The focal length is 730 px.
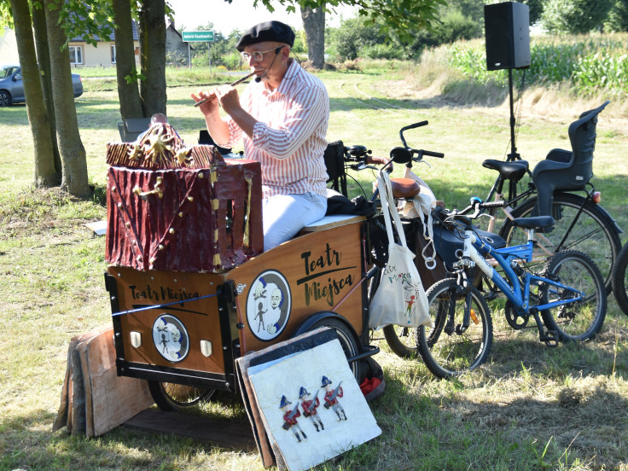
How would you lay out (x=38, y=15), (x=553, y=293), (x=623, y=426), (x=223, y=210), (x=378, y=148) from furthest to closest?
(x=378, y=148)
(x=38, y=15)
(x=553, y=293)
(x=623, y=426)
(x=223, y=210)

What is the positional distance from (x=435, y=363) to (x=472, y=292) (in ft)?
1.63

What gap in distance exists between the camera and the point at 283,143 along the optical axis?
3.82 metres

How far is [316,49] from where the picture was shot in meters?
38.7

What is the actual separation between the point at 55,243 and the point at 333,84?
24.5 meters

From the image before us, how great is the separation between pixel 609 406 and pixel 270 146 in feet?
7.83

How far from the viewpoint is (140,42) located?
30.6 ft

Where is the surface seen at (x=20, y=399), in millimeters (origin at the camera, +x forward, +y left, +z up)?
(4341, 1696, -948)

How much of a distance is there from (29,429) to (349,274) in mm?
1882

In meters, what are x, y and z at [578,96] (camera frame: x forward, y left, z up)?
(19.54, -7.17, 3.77)

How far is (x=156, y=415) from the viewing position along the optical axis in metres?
4.04

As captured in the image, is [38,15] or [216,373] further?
[38,15]

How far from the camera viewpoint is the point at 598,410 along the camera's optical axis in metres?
4.05

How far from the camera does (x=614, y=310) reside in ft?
18.3

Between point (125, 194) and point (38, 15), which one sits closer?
point (125, 194)

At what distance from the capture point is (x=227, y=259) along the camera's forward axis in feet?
10.8

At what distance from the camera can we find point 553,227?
5.46 metres

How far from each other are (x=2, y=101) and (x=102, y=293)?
22.4 metres

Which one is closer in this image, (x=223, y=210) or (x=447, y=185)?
(x=223, y=210)

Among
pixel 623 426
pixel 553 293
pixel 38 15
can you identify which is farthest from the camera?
pixel 38 15

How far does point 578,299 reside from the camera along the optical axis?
16.5 feet

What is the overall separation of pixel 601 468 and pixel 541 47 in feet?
68.0

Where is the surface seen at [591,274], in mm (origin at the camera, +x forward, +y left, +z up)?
(5088, -1958, -274)
